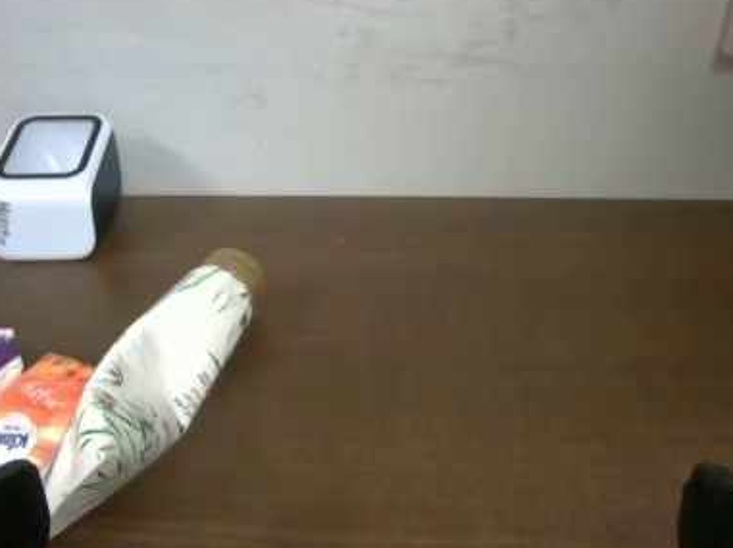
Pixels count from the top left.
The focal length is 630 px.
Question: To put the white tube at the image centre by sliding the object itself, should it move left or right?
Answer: right

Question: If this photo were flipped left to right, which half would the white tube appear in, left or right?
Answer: right

